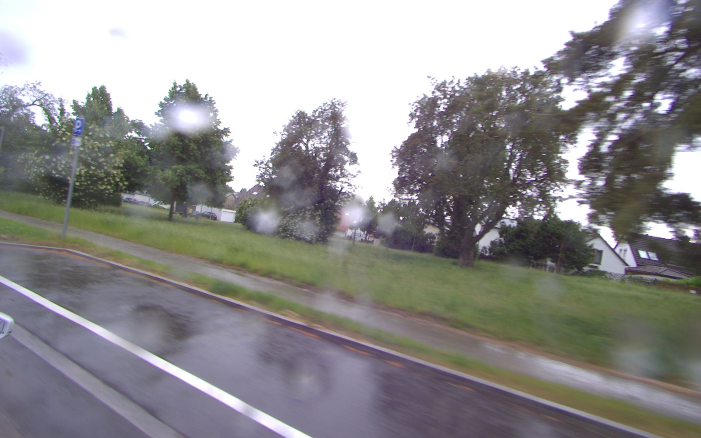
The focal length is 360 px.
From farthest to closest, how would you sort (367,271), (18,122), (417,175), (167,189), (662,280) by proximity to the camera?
(662,280) > (18,122) > (167,189) > (417,175) > (367,271)

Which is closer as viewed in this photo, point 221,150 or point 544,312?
point 544,312

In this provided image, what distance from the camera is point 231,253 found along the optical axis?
11793mm

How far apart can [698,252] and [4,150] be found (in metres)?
33.6

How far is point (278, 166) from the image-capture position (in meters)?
28.1

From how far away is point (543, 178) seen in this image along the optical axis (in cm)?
2114

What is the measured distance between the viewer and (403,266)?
17.7m

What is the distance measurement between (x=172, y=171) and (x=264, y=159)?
19.3ft

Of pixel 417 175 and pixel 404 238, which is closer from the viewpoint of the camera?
pixel 417 175

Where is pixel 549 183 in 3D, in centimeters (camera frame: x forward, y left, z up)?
(2056, -1124, 251)

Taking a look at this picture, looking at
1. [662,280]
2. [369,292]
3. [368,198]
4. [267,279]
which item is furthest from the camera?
[368,198]

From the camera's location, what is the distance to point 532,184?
65.2 ft

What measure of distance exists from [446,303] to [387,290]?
139 cm

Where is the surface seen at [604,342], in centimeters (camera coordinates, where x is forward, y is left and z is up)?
(666, -467, -202)

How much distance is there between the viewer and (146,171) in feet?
70.7

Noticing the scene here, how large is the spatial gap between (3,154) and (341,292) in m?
26.9

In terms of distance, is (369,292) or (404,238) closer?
(369,292)

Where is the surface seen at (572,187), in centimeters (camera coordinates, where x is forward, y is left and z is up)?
(896, -548, 99)

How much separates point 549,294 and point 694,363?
903 centimetres

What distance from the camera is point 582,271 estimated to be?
33.4 m

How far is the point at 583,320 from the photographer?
9.03 meters

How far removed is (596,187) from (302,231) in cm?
1920

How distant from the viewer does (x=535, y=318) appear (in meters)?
7.34
